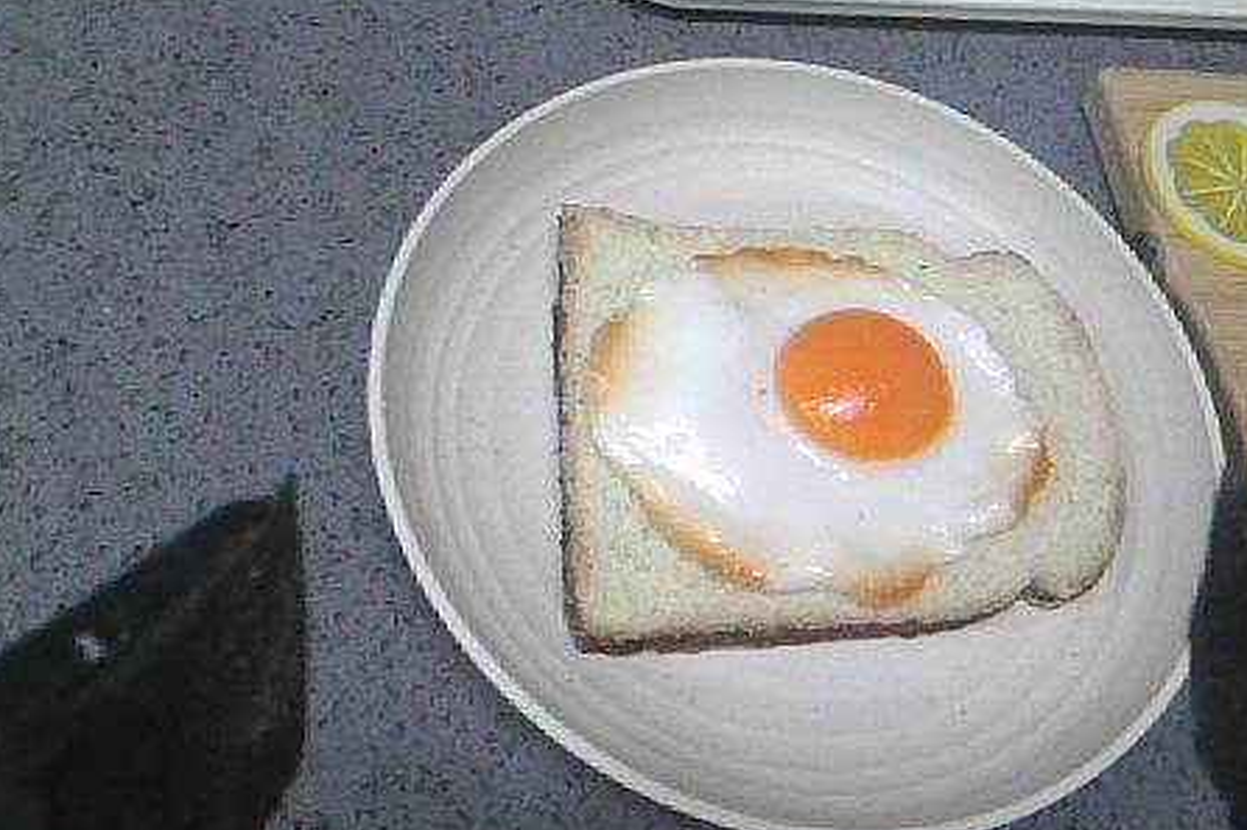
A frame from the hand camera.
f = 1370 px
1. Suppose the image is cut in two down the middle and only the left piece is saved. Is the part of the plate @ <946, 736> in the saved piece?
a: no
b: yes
a
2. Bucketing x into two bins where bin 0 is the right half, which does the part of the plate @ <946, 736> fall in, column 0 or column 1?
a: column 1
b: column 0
b
